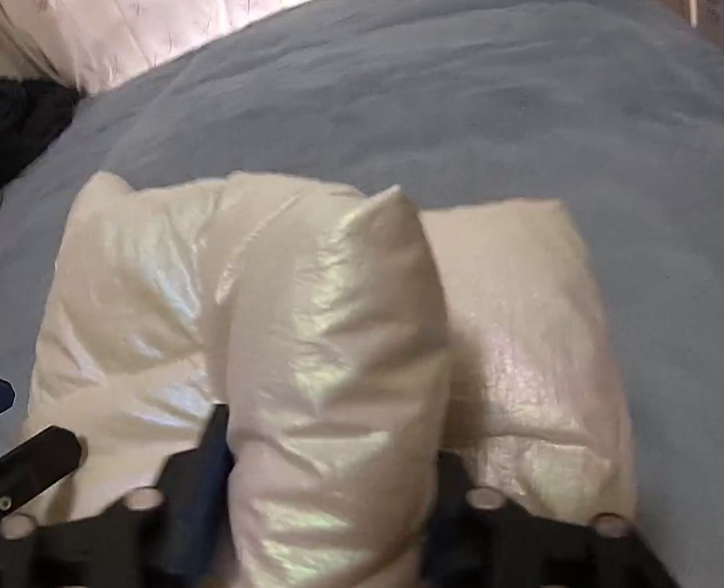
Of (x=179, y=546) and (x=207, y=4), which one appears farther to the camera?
(x=207, y=4)

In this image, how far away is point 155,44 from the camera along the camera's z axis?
107.5cm

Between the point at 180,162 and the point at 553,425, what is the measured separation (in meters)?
0.568

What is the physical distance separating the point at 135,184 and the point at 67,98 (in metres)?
0.936

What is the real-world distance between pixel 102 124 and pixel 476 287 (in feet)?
3.481

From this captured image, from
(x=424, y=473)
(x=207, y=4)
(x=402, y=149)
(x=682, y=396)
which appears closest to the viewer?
(x=424, y=473)

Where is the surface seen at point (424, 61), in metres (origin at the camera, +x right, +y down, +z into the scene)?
(0.085, -0.291, 0.492)

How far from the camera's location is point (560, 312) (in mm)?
123

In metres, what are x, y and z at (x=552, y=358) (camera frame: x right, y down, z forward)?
(0.055, 0.018, 0.117)

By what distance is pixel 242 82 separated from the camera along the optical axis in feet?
2.095

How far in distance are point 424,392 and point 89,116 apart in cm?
131.1

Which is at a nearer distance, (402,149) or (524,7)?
(402,149)

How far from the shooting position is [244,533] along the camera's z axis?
0.075 metres

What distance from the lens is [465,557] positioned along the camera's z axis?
6.7 cm

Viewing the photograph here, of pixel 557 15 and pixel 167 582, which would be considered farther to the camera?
pixel 557 15

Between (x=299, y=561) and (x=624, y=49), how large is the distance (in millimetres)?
582

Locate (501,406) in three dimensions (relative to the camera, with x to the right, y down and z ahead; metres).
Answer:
(0.039, 0.031, 0.115)

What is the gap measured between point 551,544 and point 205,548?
2.51 inches

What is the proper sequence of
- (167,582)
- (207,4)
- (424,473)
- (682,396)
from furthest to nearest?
(207,4) → (682,396) → (424,473) → (167,582)

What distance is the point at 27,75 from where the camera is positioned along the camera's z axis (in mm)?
1078

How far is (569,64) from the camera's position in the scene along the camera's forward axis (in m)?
0.405

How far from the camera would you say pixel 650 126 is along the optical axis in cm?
31.7

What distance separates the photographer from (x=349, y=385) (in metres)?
0.079
